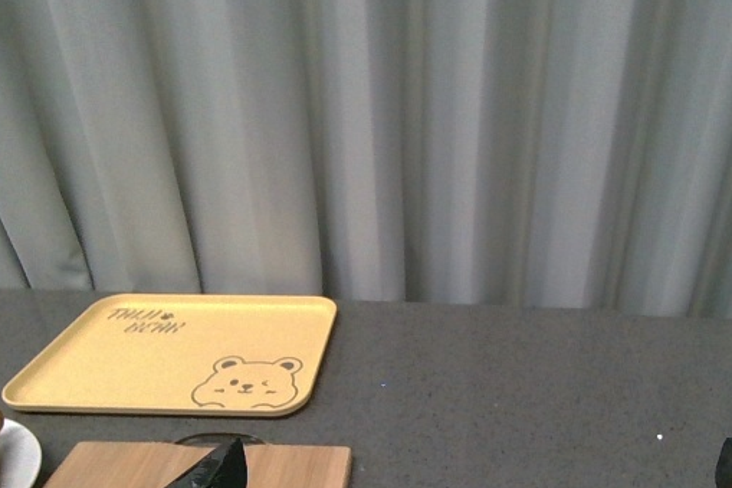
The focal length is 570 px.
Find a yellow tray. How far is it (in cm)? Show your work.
Pixel: (138, 353)
Endpoints: (41, 352), (322, 357)
Span in pixels = √((322 - 41)² + (357 - 352)²) = 281 px
Real span ≈ 31.3 cm
Distance from the camera = focal length × real span / span in pixels = 570 × 31.3 / 281 = 63.5 cm
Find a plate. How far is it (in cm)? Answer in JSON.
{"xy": [10, 468], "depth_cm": 46.5}
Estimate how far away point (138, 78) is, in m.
0.618
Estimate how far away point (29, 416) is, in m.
0.552
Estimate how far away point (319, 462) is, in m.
0.473
